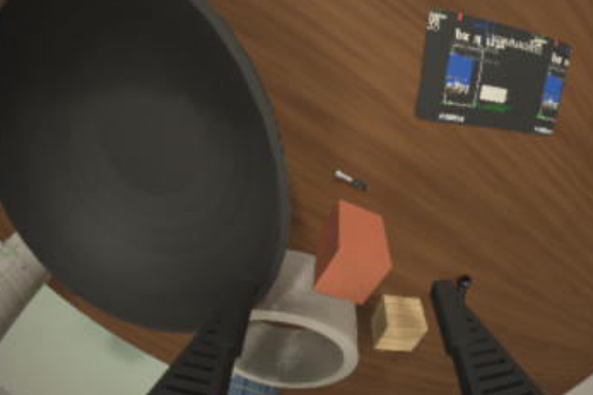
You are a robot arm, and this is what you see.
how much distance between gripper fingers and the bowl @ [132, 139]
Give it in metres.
Approximately 0.137m.
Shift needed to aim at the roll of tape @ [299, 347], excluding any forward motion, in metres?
0.031m to the left and 0.116m down.
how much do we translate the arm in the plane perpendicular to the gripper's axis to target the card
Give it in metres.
0.074m to the right and 0.071m up.
